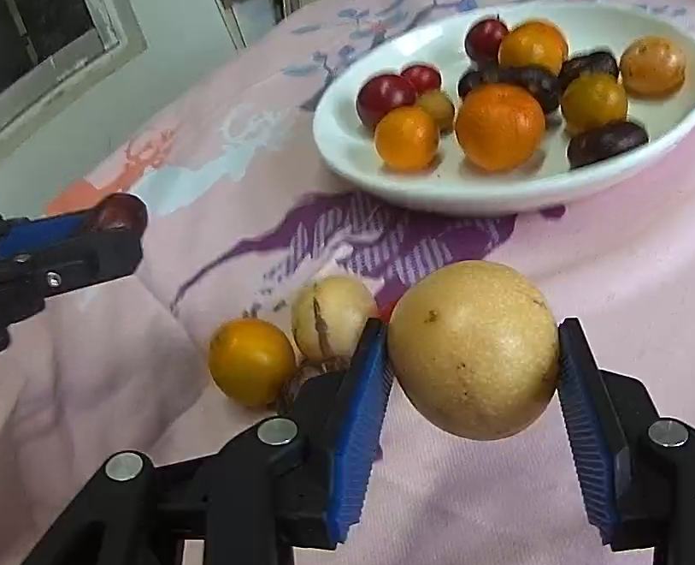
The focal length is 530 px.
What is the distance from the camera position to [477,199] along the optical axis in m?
0.223

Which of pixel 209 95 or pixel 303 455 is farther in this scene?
pixel 209 95

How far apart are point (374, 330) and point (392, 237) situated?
0.161m

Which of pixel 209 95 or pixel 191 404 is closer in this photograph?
pixel 191 404

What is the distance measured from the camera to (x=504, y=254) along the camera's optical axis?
237 mm

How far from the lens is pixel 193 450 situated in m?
0.223

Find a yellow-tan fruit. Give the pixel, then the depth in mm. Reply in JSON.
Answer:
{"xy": [472, 361], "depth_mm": 103}

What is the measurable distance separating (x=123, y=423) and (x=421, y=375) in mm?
202

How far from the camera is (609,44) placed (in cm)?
31.7

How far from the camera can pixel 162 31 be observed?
1308 millimetres

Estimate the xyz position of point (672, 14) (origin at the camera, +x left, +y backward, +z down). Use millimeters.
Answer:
(-277, -353, -232)

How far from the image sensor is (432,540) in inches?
6.34

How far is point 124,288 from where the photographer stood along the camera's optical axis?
1.090 ft

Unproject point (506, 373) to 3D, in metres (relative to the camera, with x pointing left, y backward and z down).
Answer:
(-0.031, -0.102, 0.019)

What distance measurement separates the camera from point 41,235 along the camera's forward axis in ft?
0.680

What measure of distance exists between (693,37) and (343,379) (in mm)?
312

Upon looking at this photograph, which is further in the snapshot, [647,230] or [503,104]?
[503,104]

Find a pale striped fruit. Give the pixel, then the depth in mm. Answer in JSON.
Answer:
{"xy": [330, 315], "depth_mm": 215}

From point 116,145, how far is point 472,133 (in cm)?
128.5
